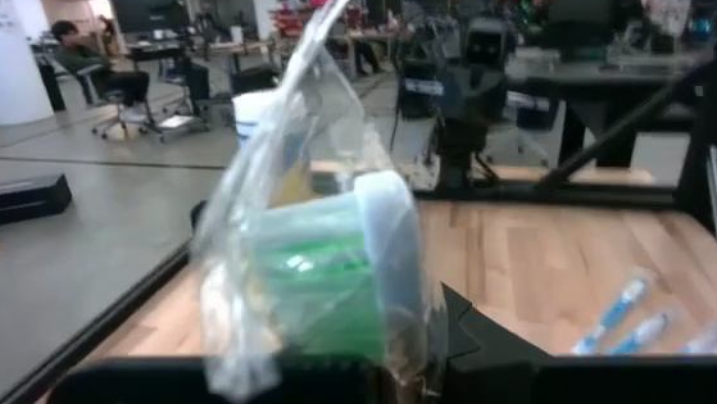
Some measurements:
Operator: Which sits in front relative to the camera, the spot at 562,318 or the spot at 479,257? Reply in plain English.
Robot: The spot at 562,318, I think.
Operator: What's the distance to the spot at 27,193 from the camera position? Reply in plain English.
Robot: Estimated at 108.6 inches.
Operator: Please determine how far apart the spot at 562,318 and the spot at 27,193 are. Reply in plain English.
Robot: Close to 132.9 inches.
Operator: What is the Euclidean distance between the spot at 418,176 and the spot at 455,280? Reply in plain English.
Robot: Straight line: 10.0 inches.
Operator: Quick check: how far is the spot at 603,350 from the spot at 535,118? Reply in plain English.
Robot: About 10.9 inches.
